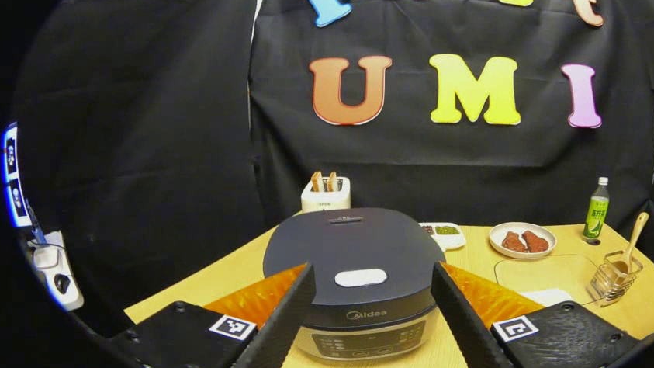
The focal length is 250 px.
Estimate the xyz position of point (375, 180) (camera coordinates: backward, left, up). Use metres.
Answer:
(-0.948, -0.186, 0.015)

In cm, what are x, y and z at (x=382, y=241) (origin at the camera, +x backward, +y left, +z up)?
(-28.9, -6.5, -8.0)

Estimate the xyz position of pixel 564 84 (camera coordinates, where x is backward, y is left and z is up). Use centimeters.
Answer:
(-53.9, -88.9, 43.0)

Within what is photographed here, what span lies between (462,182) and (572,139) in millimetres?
519

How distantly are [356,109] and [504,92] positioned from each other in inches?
23.27

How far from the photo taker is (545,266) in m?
0.39

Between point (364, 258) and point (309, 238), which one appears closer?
point (364, 258)

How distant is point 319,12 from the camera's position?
82.5cm

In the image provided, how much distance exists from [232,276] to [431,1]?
4.045 feet

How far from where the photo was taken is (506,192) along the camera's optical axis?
2.533 feet

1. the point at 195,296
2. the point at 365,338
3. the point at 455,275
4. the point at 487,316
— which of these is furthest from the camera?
the point at 195,296

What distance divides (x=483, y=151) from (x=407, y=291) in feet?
2.66

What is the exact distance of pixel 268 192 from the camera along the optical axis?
42.96 inches

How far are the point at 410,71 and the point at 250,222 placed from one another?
970 millimetres

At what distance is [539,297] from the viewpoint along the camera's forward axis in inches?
11.45

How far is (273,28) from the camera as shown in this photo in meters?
0.88

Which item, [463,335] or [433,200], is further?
[433,200]

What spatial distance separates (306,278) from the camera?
0.469 feet

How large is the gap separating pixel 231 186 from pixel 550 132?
1294 mm

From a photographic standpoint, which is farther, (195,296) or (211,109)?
(211,109)

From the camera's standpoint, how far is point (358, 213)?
379 mm

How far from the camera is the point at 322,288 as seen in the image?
0.686ft

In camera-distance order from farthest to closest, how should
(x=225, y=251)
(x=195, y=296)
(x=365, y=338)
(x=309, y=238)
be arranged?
1. (x=225, y=251)
2. (x=195, y=296)
3. (x=309, y=238)
4. (x=365, y=338)
